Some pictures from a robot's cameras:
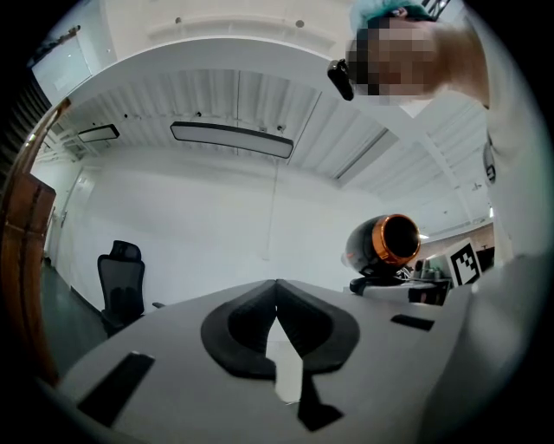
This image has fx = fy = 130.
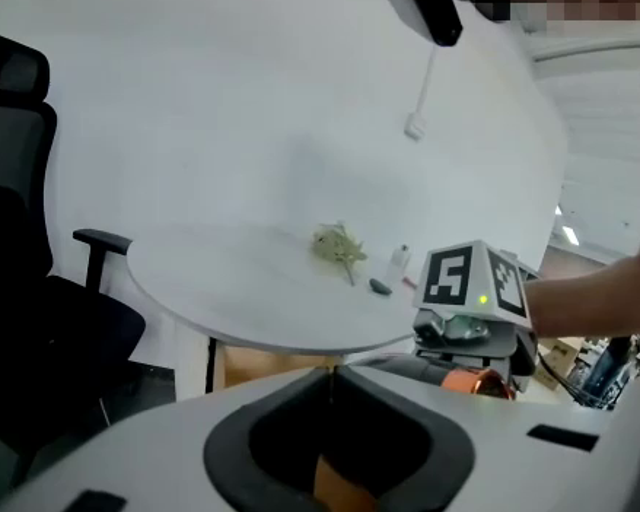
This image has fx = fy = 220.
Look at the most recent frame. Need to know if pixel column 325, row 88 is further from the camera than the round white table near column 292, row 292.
yes
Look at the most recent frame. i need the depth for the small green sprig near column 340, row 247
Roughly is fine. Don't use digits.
sixty centimetres
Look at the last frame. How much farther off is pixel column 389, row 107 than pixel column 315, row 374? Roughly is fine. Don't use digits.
sixty-five centimetres
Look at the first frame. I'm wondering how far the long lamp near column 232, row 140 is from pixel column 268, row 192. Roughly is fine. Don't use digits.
seventy-three centimetres
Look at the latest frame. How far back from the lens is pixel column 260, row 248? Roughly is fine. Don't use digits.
forty-nine centimetres
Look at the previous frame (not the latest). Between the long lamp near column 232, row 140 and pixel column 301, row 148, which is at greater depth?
pixel column 301, row 148
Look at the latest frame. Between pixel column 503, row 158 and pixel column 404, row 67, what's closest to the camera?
pixel column 404, row 67
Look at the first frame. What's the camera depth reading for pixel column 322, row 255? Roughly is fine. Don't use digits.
one hundred forty-eight centimetres
